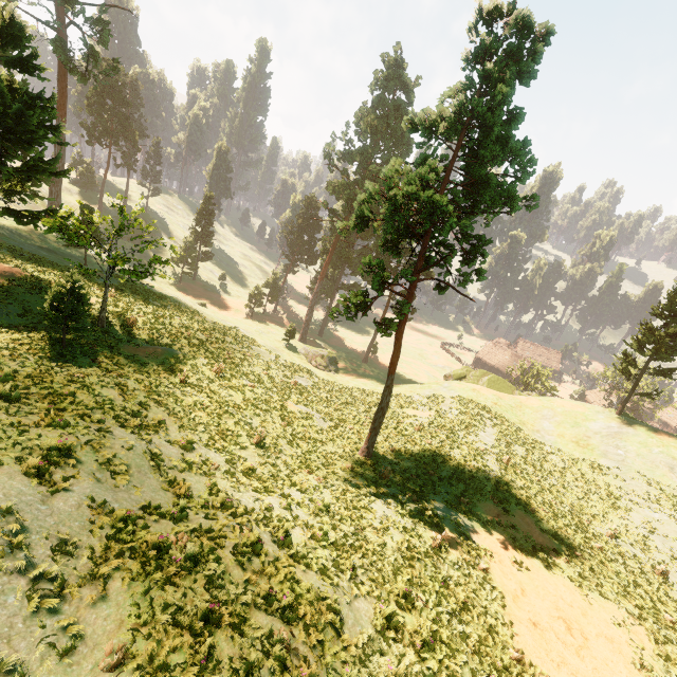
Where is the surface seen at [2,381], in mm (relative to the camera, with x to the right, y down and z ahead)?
(-10565, 1348, 10648)

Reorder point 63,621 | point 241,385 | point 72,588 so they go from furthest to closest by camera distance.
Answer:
1. point 241,385
2. point 72,588
3. point 63,621

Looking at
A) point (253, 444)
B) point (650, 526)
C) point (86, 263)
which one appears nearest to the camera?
point (253, 444)

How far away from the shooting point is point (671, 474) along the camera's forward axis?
1118 inches

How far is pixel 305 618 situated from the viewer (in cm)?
757

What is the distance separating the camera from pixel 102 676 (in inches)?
196

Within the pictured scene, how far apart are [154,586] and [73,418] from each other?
6.31m

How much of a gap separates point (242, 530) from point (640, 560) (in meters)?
23.9

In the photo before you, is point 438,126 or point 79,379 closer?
point 79,379

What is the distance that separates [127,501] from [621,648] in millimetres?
17175

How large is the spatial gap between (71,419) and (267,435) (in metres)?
8.90

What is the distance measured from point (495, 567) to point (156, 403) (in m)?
15.8

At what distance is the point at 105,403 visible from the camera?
1236cm

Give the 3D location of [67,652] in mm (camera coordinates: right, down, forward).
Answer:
(-3970, 4589, 4953)

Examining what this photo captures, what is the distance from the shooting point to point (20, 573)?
545cm

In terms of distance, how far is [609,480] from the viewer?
28.2m

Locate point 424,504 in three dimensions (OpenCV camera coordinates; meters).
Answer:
(4.25, 8.16, 16.69)

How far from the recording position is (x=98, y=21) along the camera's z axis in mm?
33219

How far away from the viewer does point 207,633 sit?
19.6 feet

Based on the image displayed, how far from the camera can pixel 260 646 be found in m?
6.45

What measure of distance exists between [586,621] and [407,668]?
9.85 meters

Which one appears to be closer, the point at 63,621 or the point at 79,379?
the point at 63,621
